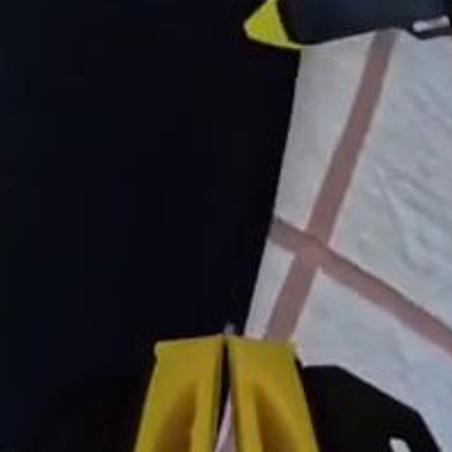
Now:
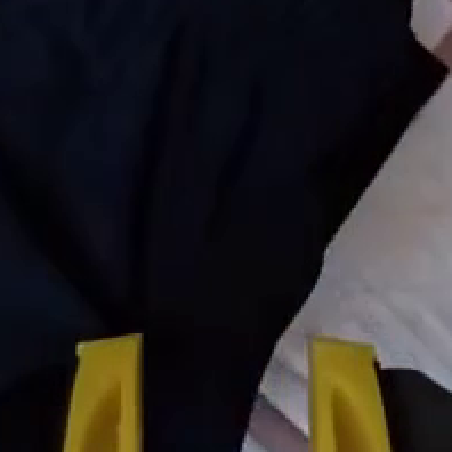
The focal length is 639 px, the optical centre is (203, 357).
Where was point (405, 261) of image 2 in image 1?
out of view
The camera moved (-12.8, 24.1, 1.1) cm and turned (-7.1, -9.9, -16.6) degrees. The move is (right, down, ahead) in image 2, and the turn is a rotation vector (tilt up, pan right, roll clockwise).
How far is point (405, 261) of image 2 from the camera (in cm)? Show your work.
Match in image 1: out of view, so can't triangulate
Estimated depth ≈ 23.7 cm
